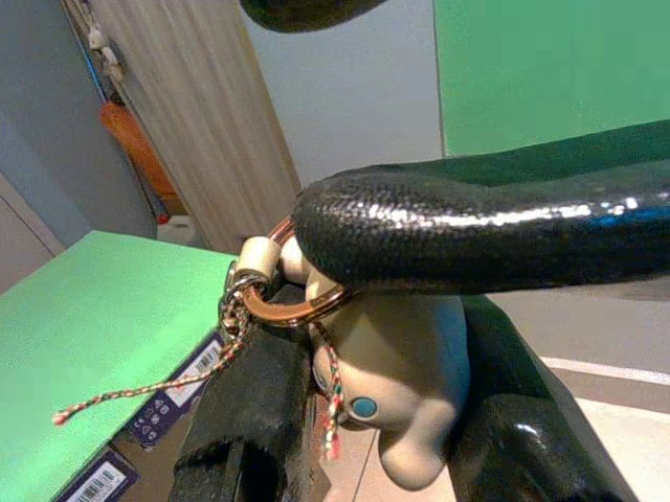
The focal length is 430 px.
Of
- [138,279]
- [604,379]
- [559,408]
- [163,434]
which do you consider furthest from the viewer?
[604,379]

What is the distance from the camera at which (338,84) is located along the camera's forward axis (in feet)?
2.165

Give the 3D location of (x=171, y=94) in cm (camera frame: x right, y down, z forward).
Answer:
(-38.2, -36.6, 96.3)

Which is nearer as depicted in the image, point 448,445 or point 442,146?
point 448,445

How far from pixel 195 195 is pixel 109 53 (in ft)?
1.251

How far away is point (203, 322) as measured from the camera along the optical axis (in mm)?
513

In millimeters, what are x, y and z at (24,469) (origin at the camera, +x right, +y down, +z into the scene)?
(-307, 208, 415)

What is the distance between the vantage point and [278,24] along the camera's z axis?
0.280ft

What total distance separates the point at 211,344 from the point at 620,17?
1.931 feet

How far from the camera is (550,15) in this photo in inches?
19.13

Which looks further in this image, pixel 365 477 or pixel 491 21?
pixel 365 477

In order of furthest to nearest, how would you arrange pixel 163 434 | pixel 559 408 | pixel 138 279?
pixel 138 279 → pixel 163 434 → pixel 559 408

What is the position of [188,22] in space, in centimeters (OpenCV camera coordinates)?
(-29.7, -46.1, 83.4)

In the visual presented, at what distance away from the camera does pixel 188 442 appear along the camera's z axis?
0.060m

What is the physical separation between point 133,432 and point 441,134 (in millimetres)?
554

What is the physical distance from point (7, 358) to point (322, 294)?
2.258 feet

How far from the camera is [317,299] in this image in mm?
65

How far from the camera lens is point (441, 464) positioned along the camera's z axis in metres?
0.067

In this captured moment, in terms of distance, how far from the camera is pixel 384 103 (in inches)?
25.54

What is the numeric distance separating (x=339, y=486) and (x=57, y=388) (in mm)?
601

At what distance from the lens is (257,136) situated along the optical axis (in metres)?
0.954

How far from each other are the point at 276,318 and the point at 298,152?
29.06 inches

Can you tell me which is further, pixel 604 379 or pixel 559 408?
pixel 604 379
